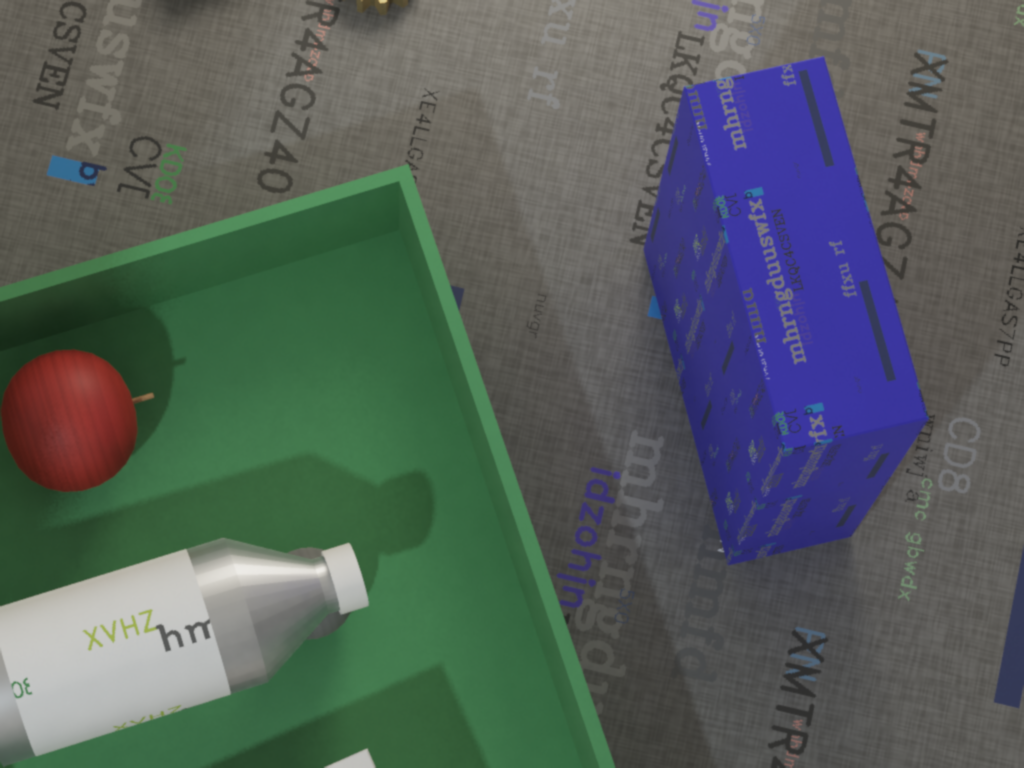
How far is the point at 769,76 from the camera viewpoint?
4.131ft

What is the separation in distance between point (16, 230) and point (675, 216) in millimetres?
335

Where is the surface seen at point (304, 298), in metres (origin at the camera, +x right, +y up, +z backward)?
(-0.101, 0.042, -1.454)

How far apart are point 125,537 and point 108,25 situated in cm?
26.4

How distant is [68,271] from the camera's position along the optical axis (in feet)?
4.523

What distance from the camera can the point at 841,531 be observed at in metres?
1.415

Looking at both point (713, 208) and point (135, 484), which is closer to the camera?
point (713, 208)

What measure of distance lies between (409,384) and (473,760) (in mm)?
185

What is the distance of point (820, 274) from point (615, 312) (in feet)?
0.780

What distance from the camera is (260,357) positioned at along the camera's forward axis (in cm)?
144.5

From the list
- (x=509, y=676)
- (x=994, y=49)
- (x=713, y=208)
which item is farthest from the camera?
(x=994, y=49)

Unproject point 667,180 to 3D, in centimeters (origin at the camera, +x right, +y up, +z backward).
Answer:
(7.1, 9.2, -135.2)

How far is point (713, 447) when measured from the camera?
4.566 feet

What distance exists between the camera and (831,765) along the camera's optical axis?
1.405 meters

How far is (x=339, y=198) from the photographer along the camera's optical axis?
1393 millimetres

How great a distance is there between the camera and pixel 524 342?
1455 mm
